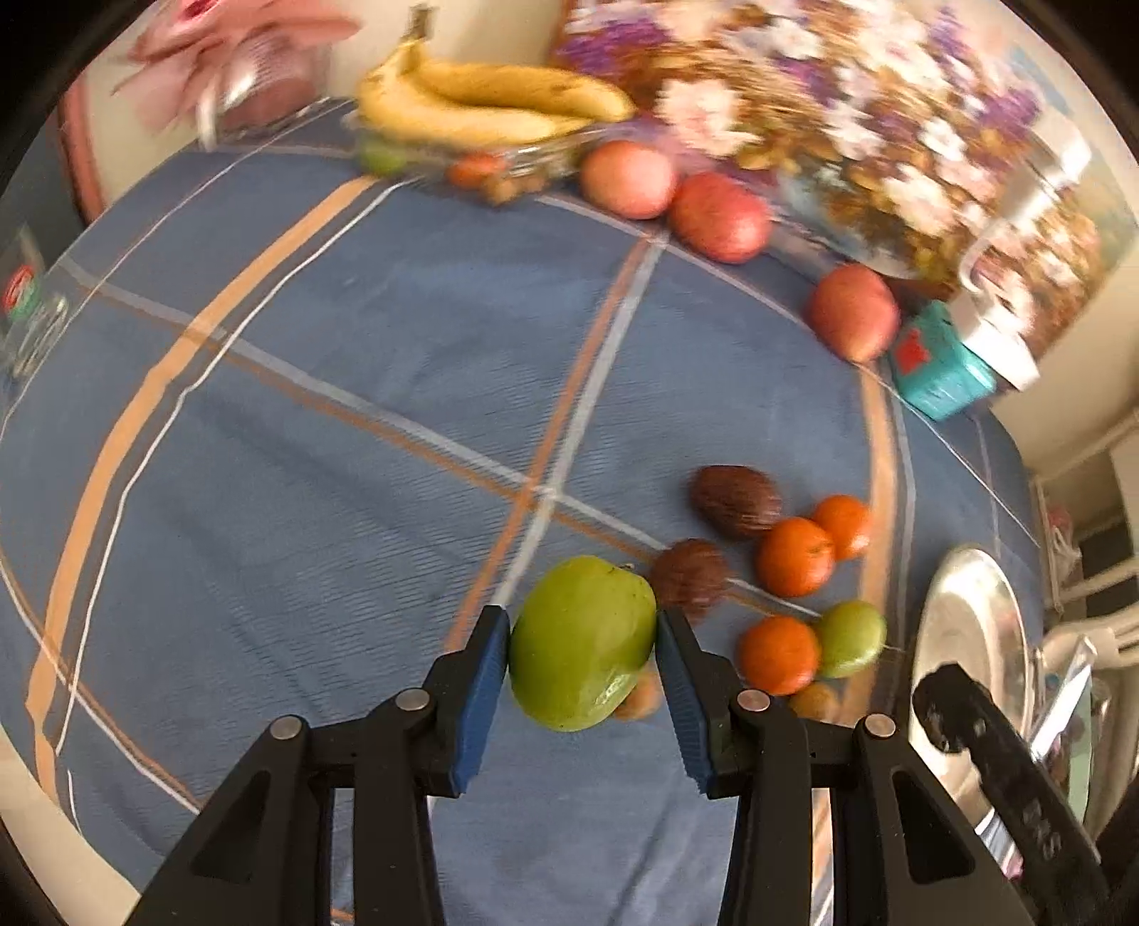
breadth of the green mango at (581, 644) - 3.6 centimeters
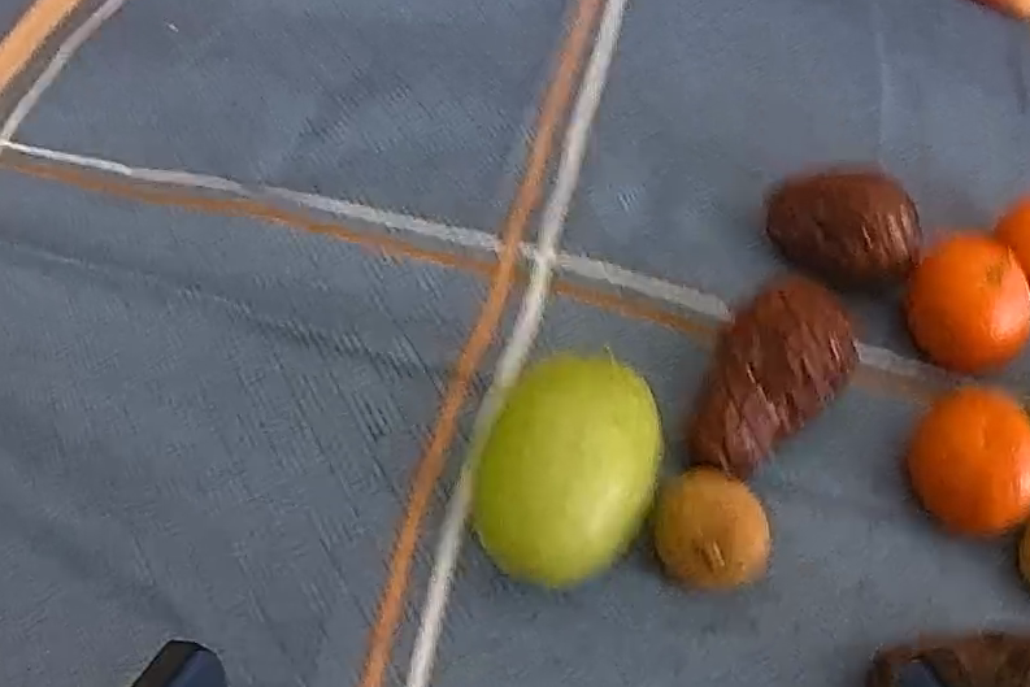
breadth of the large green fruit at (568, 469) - 3.7 centimeters
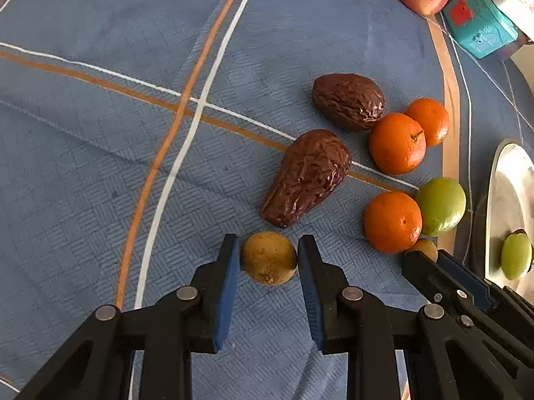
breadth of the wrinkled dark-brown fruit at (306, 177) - 2.8 centimeters
